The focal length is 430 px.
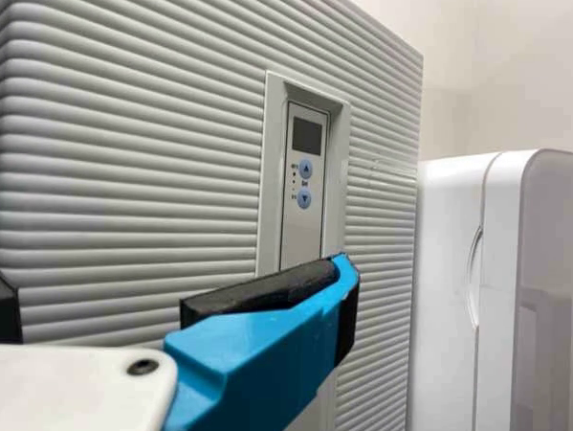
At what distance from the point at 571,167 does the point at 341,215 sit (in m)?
0.19

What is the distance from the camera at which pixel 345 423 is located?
294mm

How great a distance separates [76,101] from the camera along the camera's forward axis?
0.17 metres

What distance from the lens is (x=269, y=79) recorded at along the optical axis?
0.23 m

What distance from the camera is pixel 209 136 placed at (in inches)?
8.21

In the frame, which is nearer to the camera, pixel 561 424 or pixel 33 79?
pixel 33 79

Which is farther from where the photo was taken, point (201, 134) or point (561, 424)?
point (561, 424)

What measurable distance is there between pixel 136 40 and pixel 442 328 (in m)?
0.29

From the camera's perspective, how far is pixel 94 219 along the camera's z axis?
0.17 m

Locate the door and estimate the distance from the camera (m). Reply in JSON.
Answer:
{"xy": [126, 176], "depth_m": 0.182}

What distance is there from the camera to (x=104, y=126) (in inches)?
6.89

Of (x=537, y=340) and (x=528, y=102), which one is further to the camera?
(x=528, y=102)

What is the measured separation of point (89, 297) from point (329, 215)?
14.9 centimetres

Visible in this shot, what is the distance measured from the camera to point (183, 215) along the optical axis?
20.1 cm

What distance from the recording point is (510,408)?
29.1 centimetres

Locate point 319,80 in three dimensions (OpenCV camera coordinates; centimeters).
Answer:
(2.0, -8.2, 26.1)

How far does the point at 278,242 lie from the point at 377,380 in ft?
0.49

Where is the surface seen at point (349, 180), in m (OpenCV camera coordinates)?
(0.042, -0.023, 0.288)
